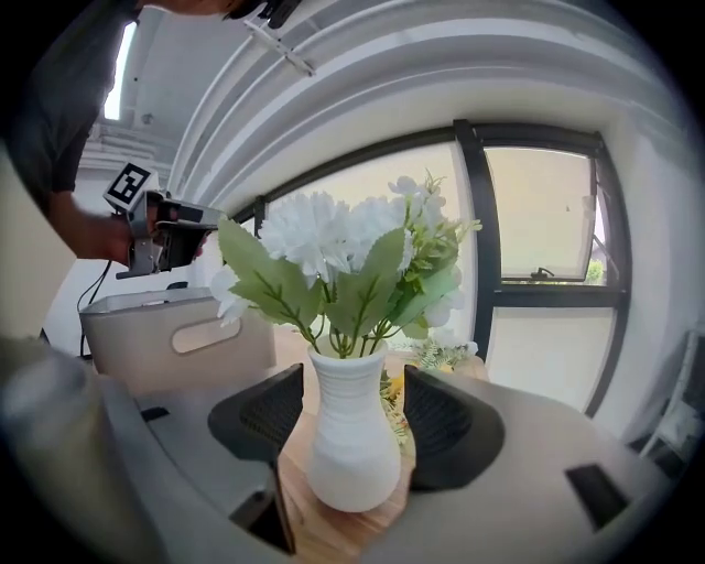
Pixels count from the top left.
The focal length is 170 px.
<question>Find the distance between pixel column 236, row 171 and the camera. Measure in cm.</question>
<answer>That's 113.9 cm.</answer>
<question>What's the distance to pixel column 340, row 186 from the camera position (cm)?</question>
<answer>About 100.2 cm.</answer>
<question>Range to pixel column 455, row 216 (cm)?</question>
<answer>Maybe 71.1 cm.</answer>
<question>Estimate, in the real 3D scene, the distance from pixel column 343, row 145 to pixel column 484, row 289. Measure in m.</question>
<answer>Straight line: 1.058 m.</answer>
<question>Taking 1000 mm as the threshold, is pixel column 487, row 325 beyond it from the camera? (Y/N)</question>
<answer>N</answer>
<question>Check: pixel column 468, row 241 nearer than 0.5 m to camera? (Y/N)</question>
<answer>N</answer>
